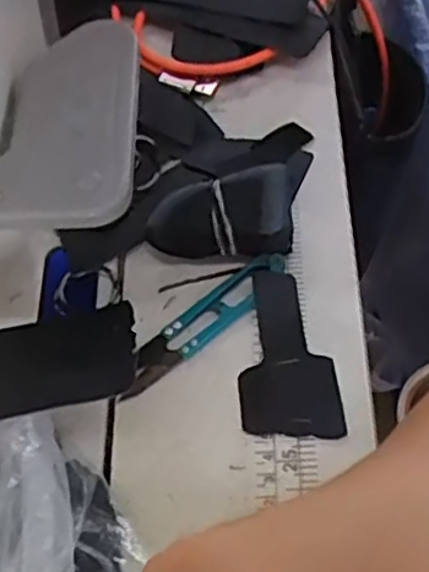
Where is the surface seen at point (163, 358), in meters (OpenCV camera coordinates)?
(-0.024, 0.034, 0.344)

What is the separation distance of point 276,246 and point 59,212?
11.8 cm

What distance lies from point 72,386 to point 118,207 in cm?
7.2

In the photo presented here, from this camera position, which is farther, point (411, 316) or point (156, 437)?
point (411, 316)

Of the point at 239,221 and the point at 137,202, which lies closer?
the point at 239,221

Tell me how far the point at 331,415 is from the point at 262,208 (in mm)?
102

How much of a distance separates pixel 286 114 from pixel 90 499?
24.5 centimetres

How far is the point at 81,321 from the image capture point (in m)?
0.32

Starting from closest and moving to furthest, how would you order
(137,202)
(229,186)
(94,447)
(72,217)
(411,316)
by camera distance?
1. (72,217)
2. (94,447)
3. (229,186)
4. (137,202)
5. (411,316)

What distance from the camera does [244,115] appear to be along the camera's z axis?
42.9cm

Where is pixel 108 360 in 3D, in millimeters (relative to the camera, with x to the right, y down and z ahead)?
(-43, 30, 294)

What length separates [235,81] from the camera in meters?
0.45

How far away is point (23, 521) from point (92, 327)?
0.09m

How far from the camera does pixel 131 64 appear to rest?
1.063 ft

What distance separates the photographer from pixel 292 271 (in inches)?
14.45

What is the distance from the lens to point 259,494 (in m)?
0.30

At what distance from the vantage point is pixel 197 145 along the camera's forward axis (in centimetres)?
41.6

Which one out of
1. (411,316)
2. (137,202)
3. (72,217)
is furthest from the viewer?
(411,316)

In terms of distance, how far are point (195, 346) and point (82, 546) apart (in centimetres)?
10.7

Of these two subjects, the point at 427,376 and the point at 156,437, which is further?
the point at 156,437

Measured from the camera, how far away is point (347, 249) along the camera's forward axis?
0.37m

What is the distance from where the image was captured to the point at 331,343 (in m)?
0.34

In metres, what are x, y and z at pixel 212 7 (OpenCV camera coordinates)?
(-0.001, -0.170, 0.463)
